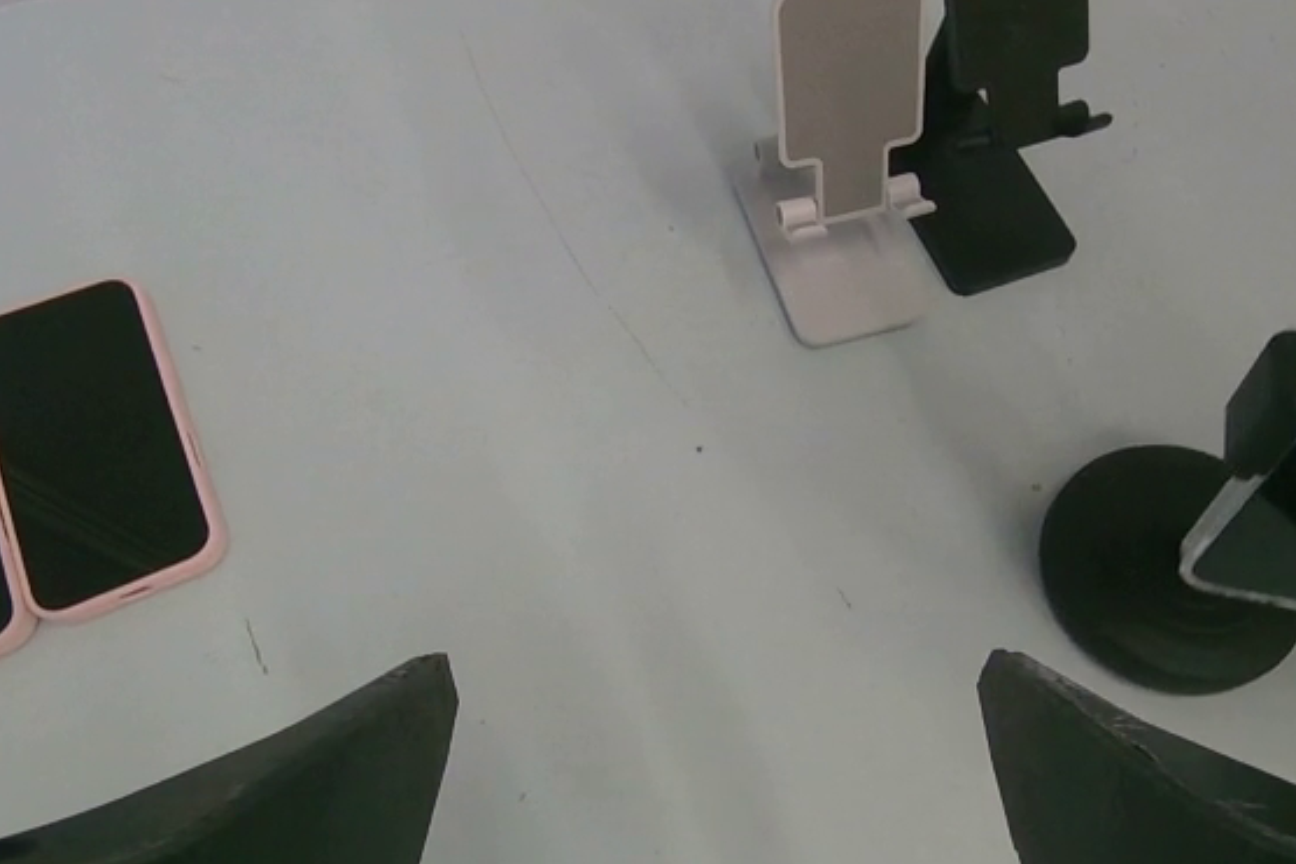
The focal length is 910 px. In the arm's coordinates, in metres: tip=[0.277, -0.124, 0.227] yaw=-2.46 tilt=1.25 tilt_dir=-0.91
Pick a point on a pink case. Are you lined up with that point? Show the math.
Pink case: at (210, 555)
Where the gripper would land if it went straight down: (694, 795)
Offset right in the picture ≈ -0.196 m
Offset up in the picture ≈ 0.091 m
Picture right, in the arm's axes = (cos(yaw), sin(yaw)) = (cos(-2.46), sin(-2.46)) = (-0.777, -0.630)
Picture up, in the arm's axes = (-sin(yaw), cos(yaw)) = (0.630, -0.777)
Move = offset right · picture right + offset up · picture up = -0.196 · (-0.777, -0.630) + 0.091 · (0.630, -0.777) = (0.210, 0.053) m
Goal = tip + move = (0.277, -0.124) + (0.210, 0.053) = (0.487, -0.071) m
Length of the move = √(0.210² + 0.053²) = 0.217 m
Lined up (within 0.02 m)? 0.217 ≥ 0.02, so no
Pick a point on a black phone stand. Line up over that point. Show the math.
Black phone stand: at (996, 234)
Where the gripper would land if it went straight down: (694, 795)
Offset right in the picture ≈ 0.148 m
Offset up in the picture ≈ 0.269 m
Picture right, in the arm's axes = (cos(yaw), sin(yaw)) = (cos(-2.46), sin(-2.46)) = (-0.777, -0.630)
Picture up, in the arm's axes = (-sin(yaw), cos(yaw)) = (0.630, -0.777)
Move = offset right · picture right + offset up · picture up = 0.148 · (-0.777, -0.630) + 0.269 · (0.630, -0.777) = (0.054, -0.302) m
Goal = tip + move = (0.277, -0.124) + (0.054, -0.302) = (0.331, -0.426) m
Length of the move = √(0.054² + (-0.302)²) = 0.307 m
Already lined up (within 0.02 m)? 0.307 ≥ 0.02, so no
